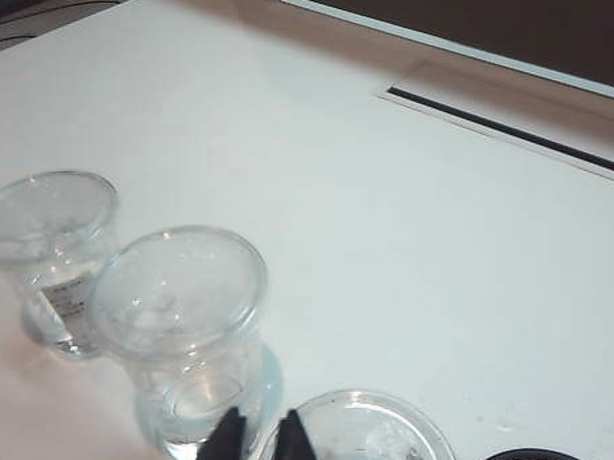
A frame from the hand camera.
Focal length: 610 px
Work out how far the point at x=597, y=135 is from the camera's viewpoint. Reply in plain English. Answer: The camera sees the point at x=597, y=135 at a depth of 66.1 centimetres.
Determine the additional camera distance of the point at x=76, y=98 over the point at x=125, y=439. Reply in plain English. Answer: The offset in depth of the point at x=76, y=98 relative to the point at x=125, y=439 is 35.2 centimetres.
Which lies at the greater depth: the point at x=438, y=135 or the point at x=513, y=337? Reply in plain English. Answer: Between the point at x=438, y=135 and the point at x=513, y=337, the greater distance from the camera belongs to the point at x=438, y=135.
How far is the point at x=76, y=98 to the point at x=448, y=322? Reply in plain English. Answer: The direct distance between the point at x=76, y=98 and the point at x=448, y=322 works out to 55.7 centimetres.
Is the point at x=537, y=357 more than 24 centimetres from where the picture was taken? Answer: Yes.
Can you tell how far the point at x=448, y=322 is from the camera? Reply in plain English. Answer: From the viewpoint of this photo, the point at x=448, y=322 is 48.4 centimetres away.
